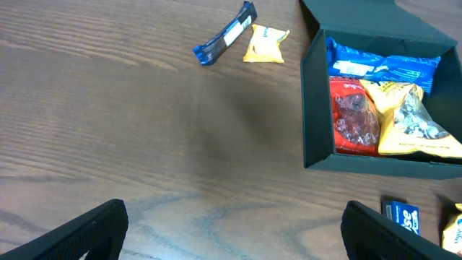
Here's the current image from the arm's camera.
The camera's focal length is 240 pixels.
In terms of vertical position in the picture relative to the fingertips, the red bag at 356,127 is further up.
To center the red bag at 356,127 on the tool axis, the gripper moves 17 cm to the right and 6 cm down.
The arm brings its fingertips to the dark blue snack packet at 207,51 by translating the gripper 4 cm to the left, 2 cm up and 30 cm forward.
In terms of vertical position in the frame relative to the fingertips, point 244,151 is further up.
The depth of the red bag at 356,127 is 31 cm.
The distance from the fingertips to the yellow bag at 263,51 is 32 cm.
